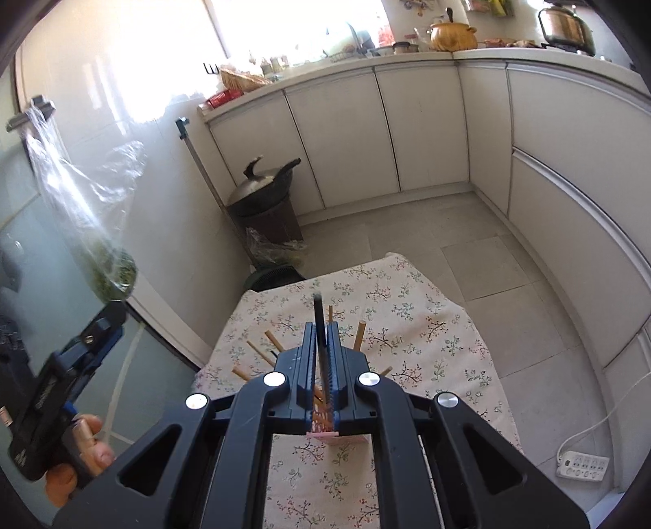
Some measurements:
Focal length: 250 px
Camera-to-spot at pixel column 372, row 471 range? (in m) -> 0.290 metres
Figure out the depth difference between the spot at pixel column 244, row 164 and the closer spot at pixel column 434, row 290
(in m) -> 0.588 metres
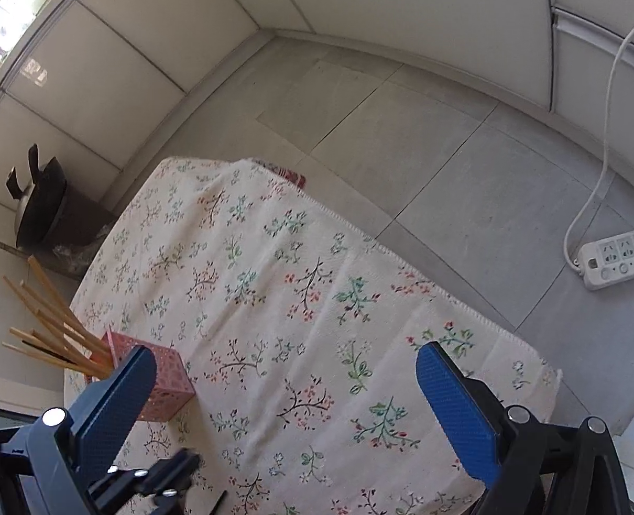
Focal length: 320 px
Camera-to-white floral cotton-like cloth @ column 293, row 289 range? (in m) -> 0.317 metres
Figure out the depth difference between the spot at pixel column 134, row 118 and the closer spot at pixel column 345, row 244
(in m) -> 0.701 metres
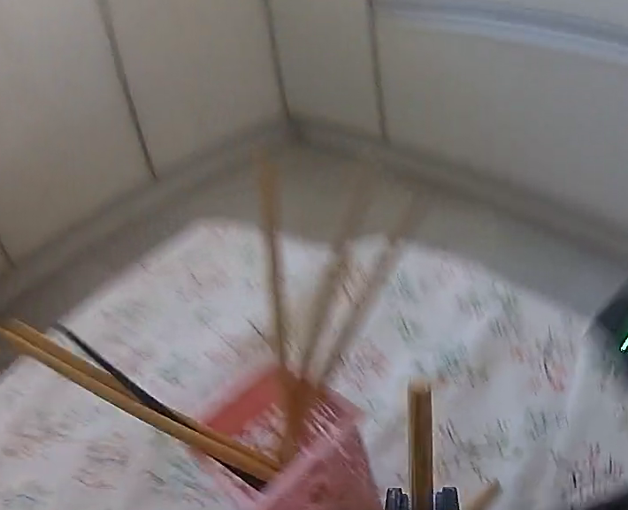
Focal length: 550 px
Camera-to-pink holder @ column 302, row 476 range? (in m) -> 0.245 metres
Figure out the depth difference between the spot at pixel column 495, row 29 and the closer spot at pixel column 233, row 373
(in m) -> 0.401 metres
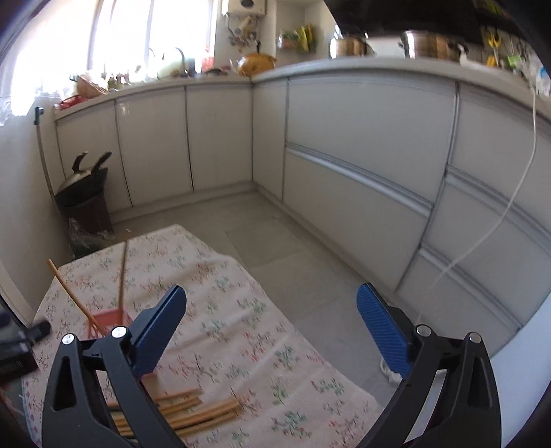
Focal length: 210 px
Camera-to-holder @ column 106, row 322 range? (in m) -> 0.222 metres
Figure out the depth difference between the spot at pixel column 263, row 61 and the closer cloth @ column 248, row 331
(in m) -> 0.624 metres
